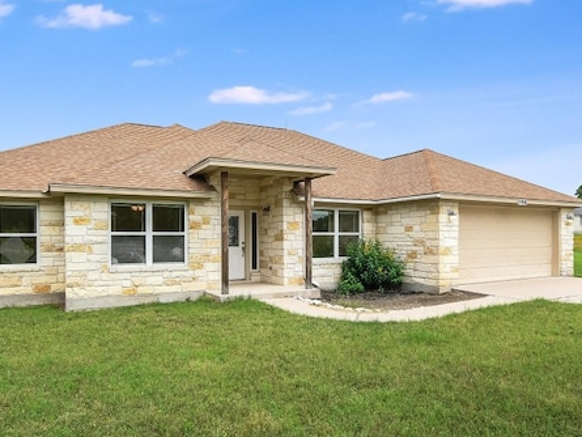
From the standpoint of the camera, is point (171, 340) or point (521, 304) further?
point (521, 304)

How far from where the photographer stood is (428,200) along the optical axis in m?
12.5

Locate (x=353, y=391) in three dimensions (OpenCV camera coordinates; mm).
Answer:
(684, 1917, 4722)

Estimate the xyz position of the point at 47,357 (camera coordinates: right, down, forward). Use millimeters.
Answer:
(-3470, 1985, 5837)

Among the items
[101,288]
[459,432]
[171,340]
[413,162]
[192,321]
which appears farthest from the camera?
[413,162]

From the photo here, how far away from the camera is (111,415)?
13.2 ft

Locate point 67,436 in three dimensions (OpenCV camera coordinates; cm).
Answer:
(-197, 192, 359)

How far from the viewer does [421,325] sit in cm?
795

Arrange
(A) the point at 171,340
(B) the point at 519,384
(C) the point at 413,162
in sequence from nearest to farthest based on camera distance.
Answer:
(B) the point at 519,384
(A) the point at 171,340
(C) the point at 413,162

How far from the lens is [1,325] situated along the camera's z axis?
25.9 feet

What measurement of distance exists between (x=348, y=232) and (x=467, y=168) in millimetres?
4937

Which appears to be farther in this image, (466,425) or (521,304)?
(521,304)

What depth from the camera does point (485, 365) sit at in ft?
18.5

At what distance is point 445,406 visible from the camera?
4352 mm

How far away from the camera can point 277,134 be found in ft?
55.6

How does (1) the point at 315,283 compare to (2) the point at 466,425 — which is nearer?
(2) the point at 466,425

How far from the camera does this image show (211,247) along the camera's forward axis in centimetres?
1108

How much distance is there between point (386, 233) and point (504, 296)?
3.89m

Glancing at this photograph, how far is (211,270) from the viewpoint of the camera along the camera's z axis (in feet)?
36.3

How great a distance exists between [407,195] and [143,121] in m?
9.63

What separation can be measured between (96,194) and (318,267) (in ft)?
21.8

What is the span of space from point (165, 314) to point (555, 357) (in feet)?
22.7

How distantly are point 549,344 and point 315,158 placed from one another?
1046 cm
